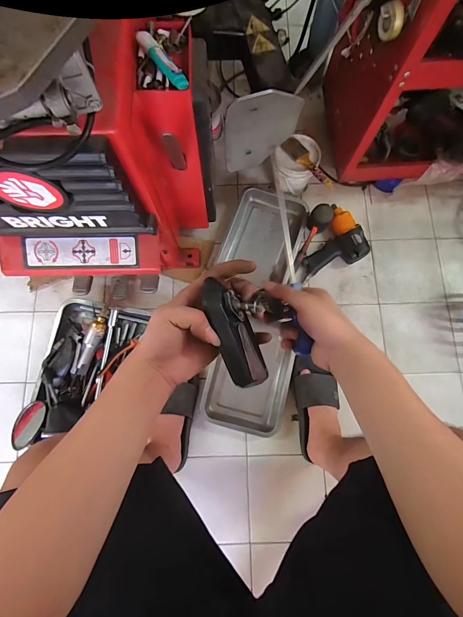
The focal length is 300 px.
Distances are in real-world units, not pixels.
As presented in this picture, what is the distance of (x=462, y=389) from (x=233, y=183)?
902 millimetres

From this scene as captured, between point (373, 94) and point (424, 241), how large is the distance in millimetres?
450

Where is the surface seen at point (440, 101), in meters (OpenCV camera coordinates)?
(0.620, -0.614, 0.895)

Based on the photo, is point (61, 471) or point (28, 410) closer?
point (61, 471)

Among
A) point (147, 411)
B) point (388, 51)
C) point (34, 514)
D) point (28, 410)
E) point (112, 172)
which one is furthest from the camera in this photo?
point (28, 410)

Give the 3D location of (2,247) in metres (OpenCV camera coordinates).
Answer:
(-0.493, -0.132, 0.649)

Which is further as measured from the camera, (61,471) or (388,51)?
(388,51)

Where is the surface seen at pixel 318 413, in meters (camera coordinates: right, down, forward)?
(0.207, 0.250, 0.722)

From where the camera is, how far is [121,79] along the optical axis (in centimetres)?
41.7

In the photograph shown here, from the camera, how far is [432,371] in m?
0.863

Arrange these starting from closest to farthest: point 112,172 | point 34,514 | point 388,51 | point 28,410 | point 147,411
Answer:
1. point 34,514
2. point 147,411
3. point 112,172
4. point 388,51
5. point 28,410

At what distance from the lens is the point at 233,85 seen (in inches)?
41.64

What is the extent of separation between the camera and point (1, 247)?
649 millimetres

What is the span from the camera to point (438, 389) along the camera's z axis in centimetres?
84.7

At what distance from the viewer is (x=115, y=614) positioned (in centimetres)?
29.0

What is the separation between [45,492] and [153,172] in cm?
52.5

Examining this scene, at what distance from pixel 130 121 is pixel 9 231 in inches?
14.36

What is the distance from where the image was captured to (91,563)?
0.272 m

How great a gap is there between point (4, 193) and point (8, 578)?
50.2 centimetres

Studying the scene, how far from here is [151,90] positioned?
46.0cm

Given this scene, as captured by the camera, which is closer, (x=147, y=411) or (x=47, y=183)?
(x=147, y=411)

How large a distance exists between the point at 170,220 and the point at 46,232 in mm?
264

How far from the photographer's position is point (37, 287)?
890 mm
